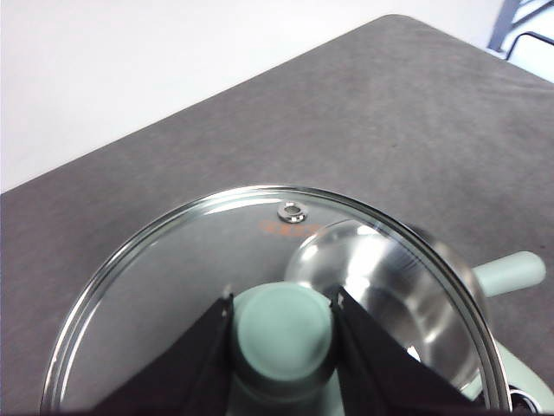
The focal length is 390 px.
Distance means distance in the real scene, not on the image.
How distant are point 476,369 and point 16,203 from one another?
0.583 m

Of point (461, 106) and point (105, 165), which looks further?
point (461, 106)

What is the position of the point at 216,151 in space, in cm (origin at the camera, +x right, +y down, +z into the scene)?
(-10.3, -8.8, 60.5)

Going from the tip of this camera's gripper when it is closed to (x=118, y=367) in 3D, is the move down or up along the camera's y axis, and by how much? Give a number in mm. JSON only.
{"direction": "down", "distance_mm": 25}

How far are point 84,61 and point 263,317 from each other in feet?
1.733

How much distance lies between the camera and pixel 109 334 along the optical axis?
14.3cm

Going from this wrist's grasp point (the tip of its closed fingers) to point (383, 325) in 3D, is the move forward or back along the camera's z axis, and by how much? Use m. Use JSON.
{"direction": "forward", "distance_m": 0.024}

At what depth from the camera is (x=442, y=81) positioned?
743 mm

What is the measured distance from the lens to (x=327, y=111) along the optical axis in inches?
26.62

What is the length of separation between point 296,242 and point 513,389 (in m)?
0.283

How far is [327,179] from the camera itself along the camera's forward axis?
0.575 metres

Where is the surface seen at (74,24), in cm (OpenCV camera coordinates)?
(-25.4, -22.3, 48.0)

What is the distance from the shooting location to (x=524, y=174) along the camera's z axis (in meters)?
0.592

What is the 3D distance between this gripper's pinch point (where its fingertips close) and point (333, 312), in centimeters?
1.9

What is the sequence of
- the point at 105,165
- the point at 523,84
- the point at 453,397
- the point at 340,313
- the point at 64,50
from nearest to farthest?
1. the point at 453,397
2. the point at 340,313
3. the point at 64,50
4. the point at 105,165
5. the point at 523,84

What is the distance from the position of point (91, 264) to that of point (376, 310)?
42.2 centimetres

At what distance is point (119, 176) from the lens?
1.860 ft

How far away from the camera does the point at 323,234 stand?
0.558 ft

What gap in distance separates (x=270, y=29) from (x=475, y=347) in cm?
67.9

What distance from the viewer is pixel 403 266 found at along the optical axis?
0.161 m

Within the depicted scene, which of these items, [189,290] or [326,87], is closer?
[189,290]

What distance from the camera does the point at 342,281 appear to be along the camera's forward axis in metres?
0.155

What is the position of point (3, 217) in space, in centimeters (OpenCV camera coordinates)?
(-36.6, 1.1, 51.6)

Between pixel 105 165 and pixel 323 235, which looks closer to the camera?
pixel 323 235

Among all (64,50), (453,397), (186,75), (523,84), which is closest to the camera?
(453,397)

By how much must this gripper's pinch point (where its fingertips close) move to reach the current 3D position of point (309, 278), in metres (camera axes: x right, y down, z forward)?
(0.009, -0.002, 0.033)

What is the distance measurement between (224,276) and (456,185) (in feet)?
1.661
